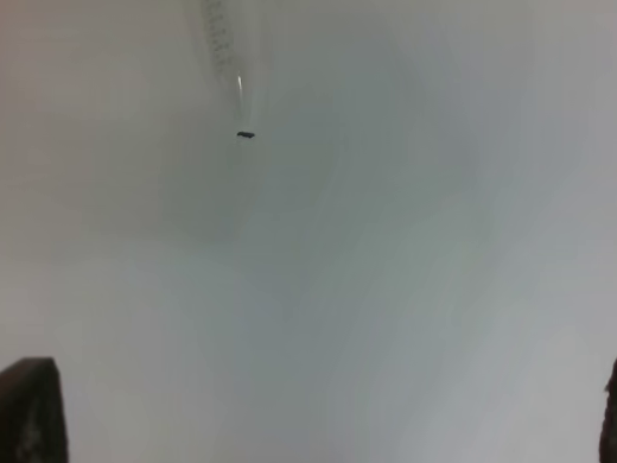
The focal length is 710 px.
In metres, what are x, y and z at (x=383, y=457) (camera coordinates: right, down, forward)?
(0.032, 0.096, 0.305)

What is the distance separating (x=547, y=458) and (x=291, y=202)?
153mm

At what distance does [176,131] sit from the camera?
312mm

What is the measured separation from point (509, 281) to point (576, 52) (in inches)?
4.09

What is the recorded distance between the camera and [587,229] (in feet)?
1.013

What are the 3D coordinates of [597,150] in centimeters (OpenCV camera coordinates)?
(12.5, -3.5, 31.1)

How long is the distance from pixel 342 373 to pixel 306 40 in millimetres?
146

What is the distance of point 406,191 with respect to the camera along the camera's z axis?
310 millimetres

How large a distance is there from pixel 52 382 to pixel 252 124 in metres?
0.210

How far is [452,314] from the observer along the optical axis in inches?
12.11

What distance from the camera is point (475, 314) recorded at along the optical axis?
1.009 feet

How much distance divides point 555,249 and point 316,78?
127mm

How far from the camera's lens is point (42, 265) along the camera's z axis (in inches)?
12.15

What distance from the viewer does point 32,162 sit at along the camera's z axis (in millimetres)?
311

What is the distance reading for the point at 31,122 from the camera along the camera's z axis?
0.312 meters

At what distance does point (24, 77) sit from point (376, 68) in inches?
6.05

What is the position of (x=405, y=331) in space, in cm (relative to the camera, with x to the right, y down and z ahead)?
(4.2, 4.3, 30.7)

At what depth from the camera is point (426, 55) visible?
314 millimetres
